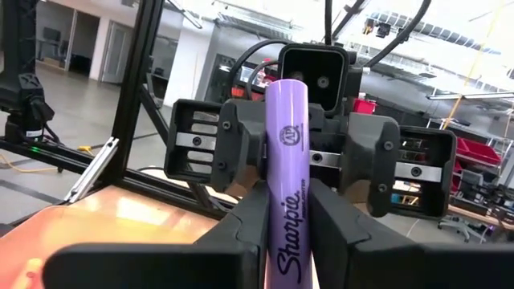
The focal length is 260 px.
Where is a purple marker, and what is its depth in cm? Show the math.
Location: (287, 173)
Edges: (268, 183), (309, 183)
Apparent size = 309 - 268 = 41 px
Real size ~ 1.5 cm
Distance = focal length * real size / apparent size = 260 * 1.5 / 41 = 9.5 cm
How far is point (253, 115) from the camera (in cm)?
15.4
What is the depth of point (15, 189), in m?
1.808
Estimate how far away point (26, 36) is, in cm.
56.6
